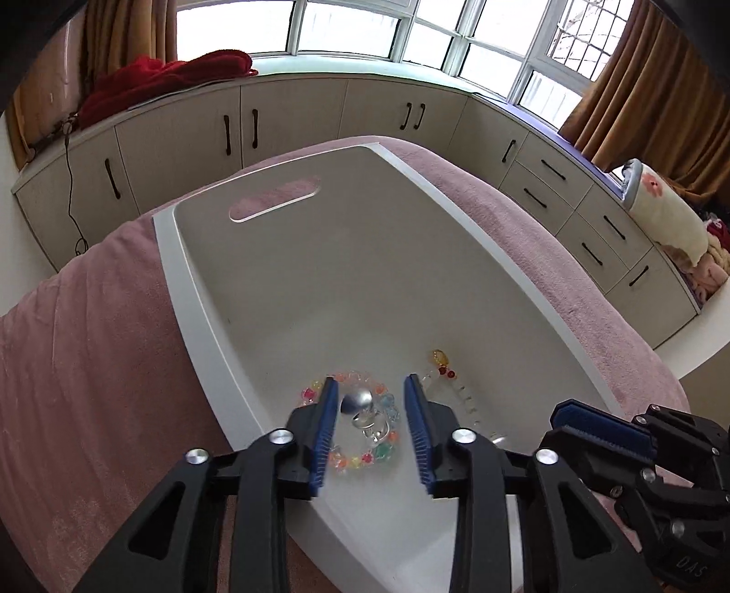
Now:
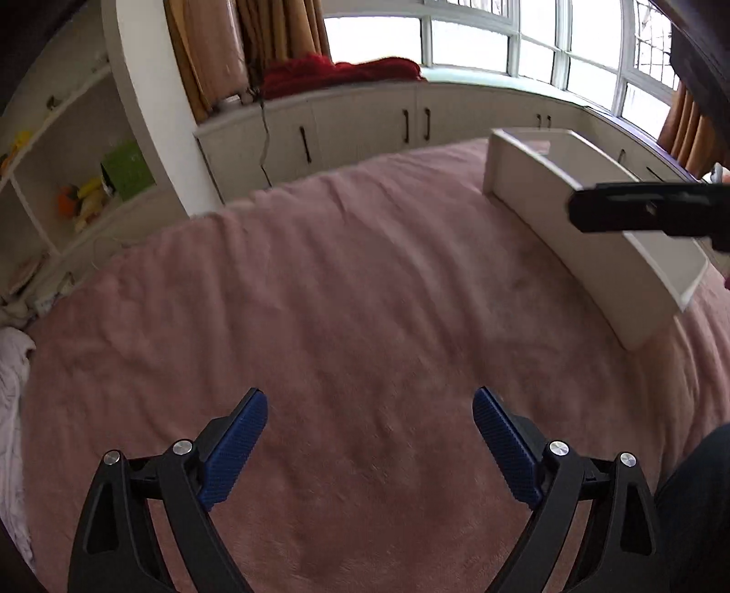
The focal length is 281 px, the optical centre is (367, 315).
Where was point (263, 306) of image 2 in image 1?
out of view
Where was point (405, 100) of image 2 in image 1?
[226, 103]
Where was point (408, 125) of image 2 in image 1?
[229, 133]
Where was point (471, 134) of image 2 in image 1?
[315, 133]
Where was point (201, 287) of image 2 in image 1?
out of view
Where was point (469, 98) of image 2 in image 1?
[313, 90]
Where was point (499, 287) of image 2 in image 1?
hidden
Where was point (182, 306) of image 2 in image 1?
out of view
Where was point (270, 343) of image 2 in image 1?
out of view
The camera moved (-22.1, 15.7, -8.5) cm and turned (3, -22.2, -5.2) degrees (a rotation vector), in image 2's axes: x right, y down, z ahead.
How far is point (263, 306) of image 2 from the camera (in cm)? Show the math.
Match in image 1: out of view, so can't triangulate
Depth: about 26.9 cm
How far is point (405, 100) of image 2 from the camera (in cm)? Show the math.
Match in image 1: (226, 103)
Lens distortion: too large to triangulate
Depth: about 71.9 cm
